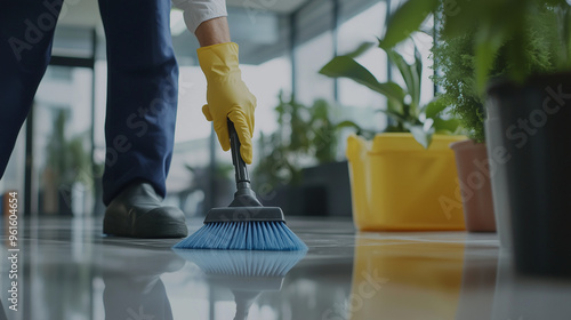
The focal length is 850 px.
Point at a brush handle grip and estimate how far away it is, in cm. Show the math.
Location: (238, 157)
Edge pixels: (228, 119), (244, 186)
Span in pixels = √((244 - 228)² + (186 - 119)²) = 69 px
Physical span ≈ 13.1 cm
Distance = focal length · physical span / span in pixels = 850 · 13.1 / 69 = 161.4 cm
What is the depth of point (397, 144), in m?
2.492
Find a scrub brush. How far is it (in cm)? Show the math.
Location: (243, 218)
Edge pixels: (228, 119), (259, 249)
Span in pixels = √((259 - 228)² + (249 - 119)²) = 134 px
Physical span ≈ 23.8 cm
Distance = focal length · physical span / span in pixels = 850 · 23.8 / 134 = 151.0 cm
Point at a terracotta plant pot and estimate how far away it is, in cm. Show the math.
Location: (475, 185)
Edge pixels: (467, 140), (482, 231)
Span in pixels = √((482 - 467)² + (231 - 140)²) = 92 px
Physical span ≈ 24.8 cm
Distance = focal length · physical span / span in pixels = 850 · 24.8 / 92 = 229.1 cm
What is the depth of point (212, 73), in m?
1.759
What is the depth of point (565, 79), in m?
1.115
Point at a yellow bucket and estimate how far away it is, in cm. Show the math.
Location: (404, 183)
Edge pixels: (350, 167), (460, 200)
Span in pixels = √((460 - 350)² + (200 - 167)²) = 115 px
Physical span ≈ 34.0 cm
Distance = focal length · physical span / span in pixels = 850 · 34.0 / 115 = 251.3 cm
